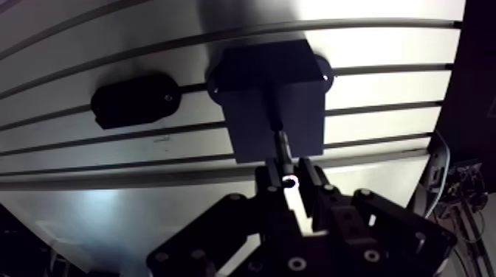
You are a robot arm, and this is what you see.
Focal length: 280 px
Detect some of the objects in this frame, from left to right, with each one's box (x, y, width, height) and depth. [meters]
black plastic part: [91, 74, 91, 55]; 0.266 m
black plastic part: [207, 40, 127, 123]; 0.191 m

